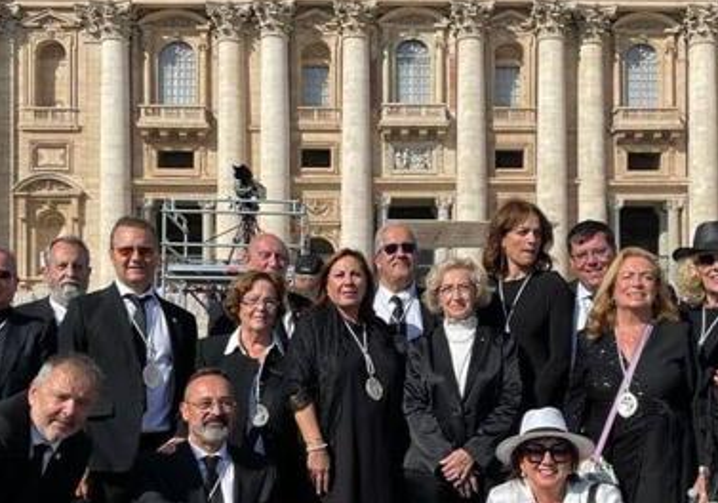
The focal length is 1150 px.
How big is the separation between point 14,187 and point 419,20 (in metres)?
14.2

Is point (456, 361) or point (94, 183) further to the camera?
point (94, 183)

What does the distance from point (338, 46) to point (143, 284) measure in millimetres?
31416

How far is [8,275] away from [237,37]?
31.5 meters

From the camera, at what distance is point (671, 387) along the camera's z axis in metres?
5.75

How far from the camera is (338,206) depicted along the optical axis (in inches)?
1473

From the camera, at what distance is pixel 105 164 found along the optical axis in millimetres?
36780

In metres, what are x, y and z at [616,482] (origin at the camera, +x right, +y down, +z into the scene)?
(1.21, 1.09, 5.37)

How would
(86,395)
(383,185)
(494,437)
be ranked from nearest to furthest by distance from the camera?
(86,395) < (494,437) < (383,185)

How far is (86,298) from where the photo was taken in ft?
21.9

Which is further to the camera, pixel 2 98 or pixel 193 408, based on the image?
pixel 2 98

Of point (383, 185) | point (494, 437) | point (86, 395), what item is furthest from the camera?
point (383, 185)

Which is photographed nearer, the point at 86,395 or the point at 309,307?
the point at 86,395

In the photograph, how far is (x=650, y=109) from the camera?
3776 centimetres

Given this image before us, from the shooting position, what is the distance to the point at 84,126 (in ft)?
124

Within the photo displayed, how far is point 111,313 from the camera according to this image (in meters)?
6.61

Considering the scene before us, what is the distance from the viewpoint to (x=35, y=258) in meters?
37.7

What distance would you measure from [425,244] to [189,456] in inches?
777

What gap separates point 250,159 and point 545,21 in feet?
34.2

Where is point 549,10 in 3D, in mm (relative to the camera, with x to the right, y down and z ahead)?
(6081, -7678, 37017)

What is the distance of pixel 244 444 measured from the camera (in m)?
6.04

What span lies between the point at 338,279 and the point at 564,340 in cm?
146

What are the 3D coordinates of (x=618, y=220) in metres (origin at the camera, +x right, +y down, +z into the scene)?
(8.53, -1.03, 37.86)
